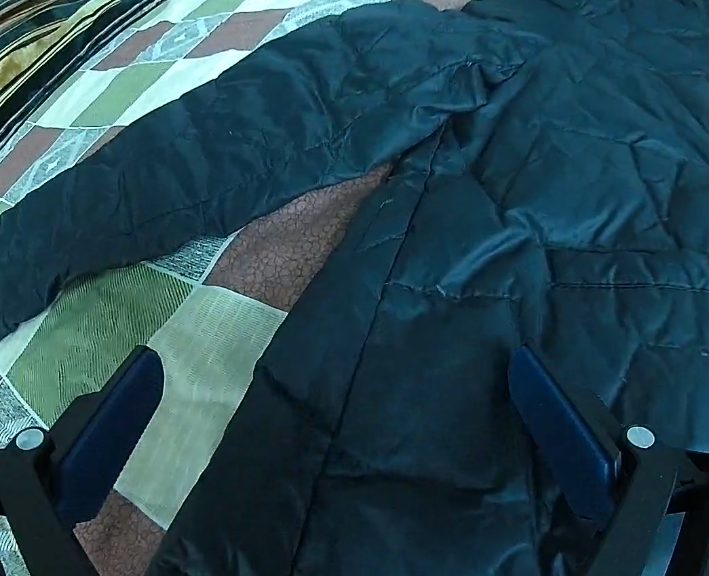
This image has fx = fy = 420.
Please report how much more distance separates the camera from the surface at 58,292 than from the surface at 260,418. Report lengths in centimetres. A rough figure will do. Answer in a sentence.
The distance from the camera to the surface at 58,292 exceeds that to the surface at 260,418 by 9 centimetres.
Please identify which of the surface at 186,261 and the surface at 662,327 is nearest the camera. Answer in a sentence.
Checking the surface at 186,261 against the surface at 662,327, the one with less depth is the surface at 662,327.
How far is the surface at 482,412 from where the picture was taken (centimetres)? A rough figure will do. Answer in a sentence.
The camera sees the surface at 482,412 at a depth of 11 centimetres.
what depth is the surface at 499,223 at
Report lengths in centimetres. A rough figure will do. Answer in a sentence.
The camera sees the surface at 499,223 at a depth of 15 centimetres.
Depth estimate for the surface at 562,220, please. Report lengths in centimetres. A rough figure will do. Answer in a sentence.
The camera is separated from the surface at 562,220 by 14 centimetres.
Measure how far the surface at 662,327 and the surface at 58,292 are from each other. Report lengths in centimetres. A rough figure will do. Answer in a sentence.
The direct distance between the surface at 662,327 and the surface at 58,292 works out to 30 centimetres.
